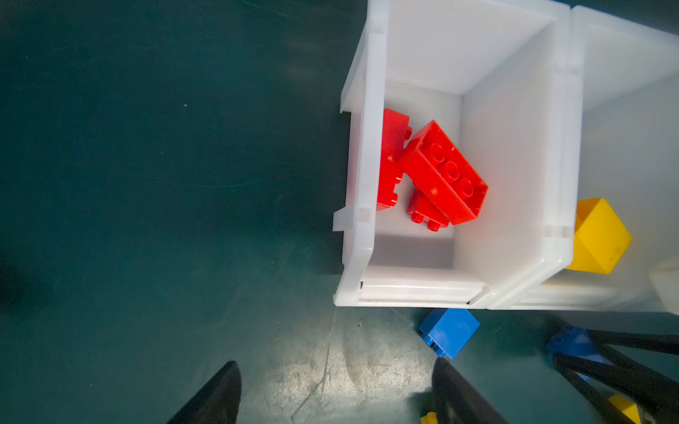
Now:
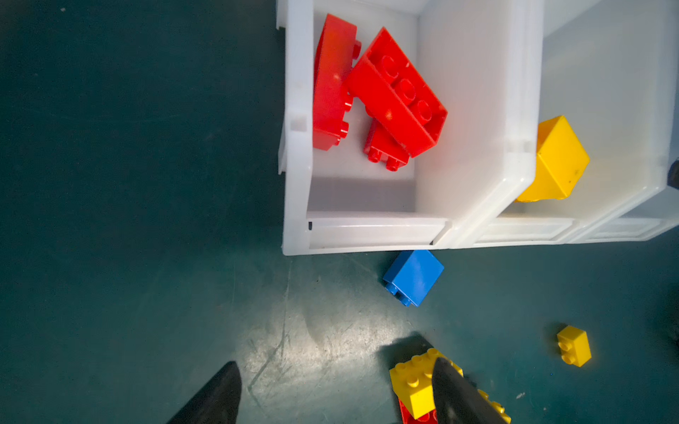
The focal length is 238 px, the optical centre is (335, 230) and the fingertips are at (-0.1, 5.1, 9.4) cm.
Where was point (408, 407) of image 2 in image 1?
out of view
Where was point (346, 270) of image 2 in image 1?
[384, 317]
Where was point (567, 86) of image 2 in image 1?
[610, 160]
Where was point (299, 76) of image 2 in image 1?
[367, 180]
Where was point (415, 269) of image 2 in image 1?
[451, 325]
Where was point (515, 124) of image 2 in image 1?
[553, 212]
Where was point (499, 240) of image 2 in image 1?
[538, 304]
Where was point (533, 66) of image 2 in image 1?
[570, 163]
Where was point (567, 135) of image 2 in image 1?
[607, 215]
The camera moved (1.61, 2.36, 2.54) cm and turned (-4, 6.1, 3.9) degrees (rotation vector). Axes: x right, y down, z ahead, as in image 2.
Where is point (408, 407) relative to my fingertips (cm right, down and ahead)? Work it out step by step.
Match in image 1: out of view, so can't triangulate
Depth by eye ≈ 18.1 cm
Right of the camera ≈ 5.6 cm
Down from the camera ≈ 12.5 cm
Offset = (right, down, depth) − fingertips = (5.6, 12.5, 18.1) − (-0.1, 5.1, 9.4) = (5.7, 7.4, 8.7) cm
Would closing now pinch that exact spot? no
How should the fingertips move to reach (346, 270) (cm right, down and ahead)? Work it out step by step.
Match in image 1: (384, 317)
Lens distortion: small, but non-square pixels can throw off triangulation
Depth by eye ≈ 18.6 cm
Right of the camera ≈ 0.9 cm
Down from the camera ≈ 2.9 cm
Offset = (right, down, depth) − fingertips = (0.9, 2.9, 18.6) − (-0.1, 5.1, 9.4) = (1.0, -2.2, 9.2) cm
Would closing now pinch that exact spot? no
